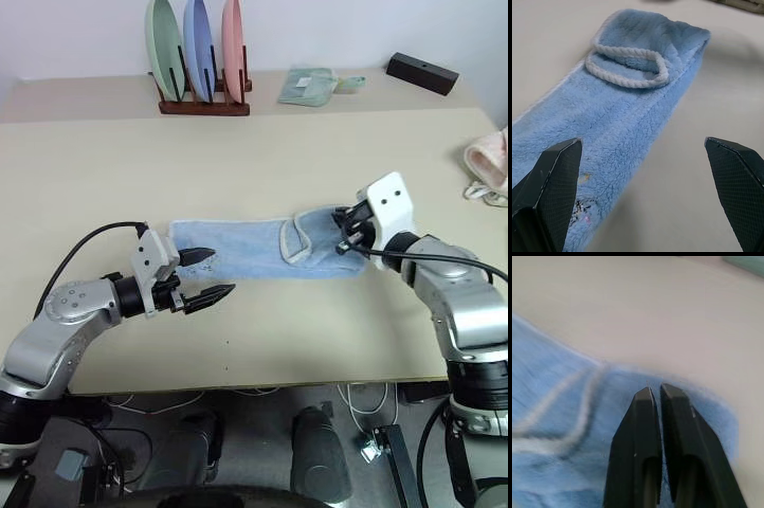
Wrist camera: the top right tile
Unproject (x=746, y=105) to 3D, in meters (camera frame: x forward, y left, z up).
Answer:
(0.207, -0.106, 0.020)

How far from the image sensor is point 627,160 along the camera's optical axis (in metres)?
0.14

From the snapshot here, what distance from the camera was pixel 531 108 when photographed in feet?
0.58

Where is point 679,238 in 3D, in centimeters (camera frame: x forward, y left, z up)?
(11.8, -2.4, -6.4)

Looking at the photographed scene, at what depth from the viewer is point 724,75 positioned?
23.9 cm

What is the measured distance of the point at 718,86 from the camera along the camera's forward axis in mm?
224

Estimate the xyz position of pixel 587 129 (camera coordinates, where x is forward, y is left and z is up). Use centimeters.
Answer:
(15.9, 3.9, -0.3)

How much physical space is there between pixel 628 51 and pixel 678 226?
0.552 feet

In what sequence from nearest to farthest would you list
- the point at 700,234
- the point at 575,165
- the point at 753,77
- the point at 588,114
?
the point at 575,165
the point at 700,234
the point at 588,114
the point at 753,77

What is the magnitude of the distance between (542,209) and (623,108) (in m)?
0.13

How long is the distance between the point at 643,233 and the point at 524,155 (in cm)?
9.3

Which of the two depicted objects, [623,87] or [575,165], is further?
[623,87]

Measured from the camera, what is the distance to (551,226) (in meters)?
0.06

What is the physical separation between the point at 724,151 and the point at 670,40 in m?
0.17

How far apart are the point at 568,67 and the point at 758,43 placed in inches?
10.70

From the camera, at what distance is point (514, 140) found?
0.14 meters

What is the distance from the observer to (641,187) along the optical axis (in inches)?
5.34

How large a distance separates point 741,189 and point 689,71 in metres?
0.17

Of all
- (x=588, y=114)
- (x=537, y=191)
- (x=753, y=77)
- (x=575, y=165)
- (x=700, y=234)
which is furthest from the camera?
(x=753, y=77)

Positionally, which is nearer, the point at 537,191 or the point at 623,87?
the point at 537,191

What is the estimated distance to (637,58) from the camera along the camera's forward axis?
0.21m

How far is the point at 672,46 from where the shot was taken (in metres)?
0.22

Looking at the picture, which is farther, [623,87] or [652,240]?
[623,87]
